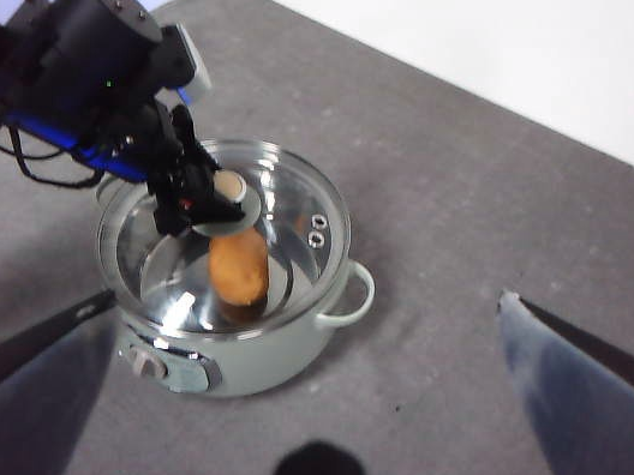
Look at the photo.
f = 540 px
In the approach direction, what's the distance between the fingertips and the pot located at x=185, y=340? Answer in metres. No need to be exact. 0.26 metres
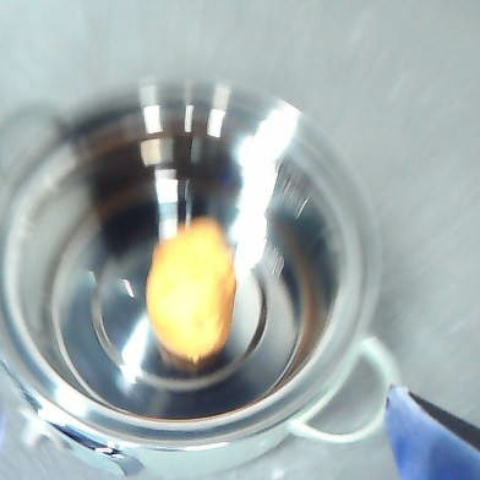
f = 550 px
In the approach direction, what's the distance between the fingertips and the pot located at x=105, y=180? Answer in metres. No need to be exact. 0.28 metres
